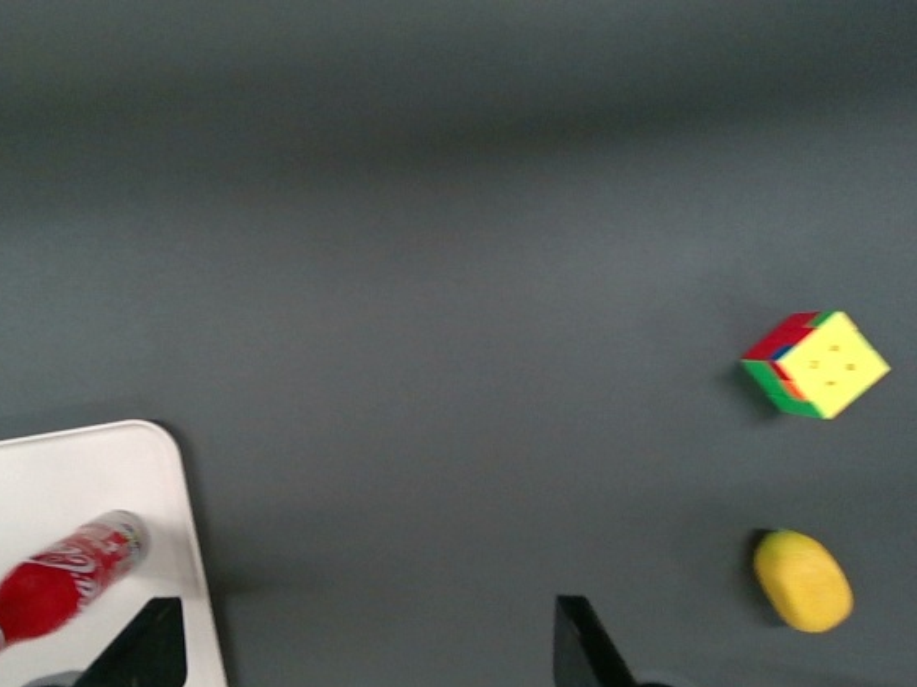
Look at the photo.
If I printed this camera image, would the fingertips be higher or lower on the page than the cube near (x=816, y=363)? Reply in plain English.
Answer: The fingertips are lower in the camera image.
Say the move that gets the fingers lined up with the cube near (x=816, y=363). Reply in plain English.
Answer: Aligning the claw with the cube near (x=816, y=363) in the gripper frame takes 30.2 cm right and 3.7 cm up.
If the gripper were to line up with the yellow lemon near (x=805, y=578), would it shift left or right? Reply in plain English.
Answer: To line up with the yellow lemon near (x=805, y=578), the gripper must shift right.
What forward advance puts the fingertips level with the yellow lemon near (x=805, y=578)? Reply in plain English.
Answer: The forward offset of the yellow lemon near (x=805, y=578) from the gripper's fingertips along the tool axis is 29.8 cm.
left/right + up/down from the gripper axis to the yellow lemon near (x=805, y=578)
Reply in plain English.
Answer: The sideways and vertical offset from the gripper's axis to the yellow lemon near (x=805, y=578) is 30.9 cm right and 12.4 cm down.
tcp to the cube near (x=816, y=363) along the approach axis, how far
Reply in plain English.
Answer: The approach-axis offset between the TCP and the cube near (x=816, y=363) is 29.6 cm.
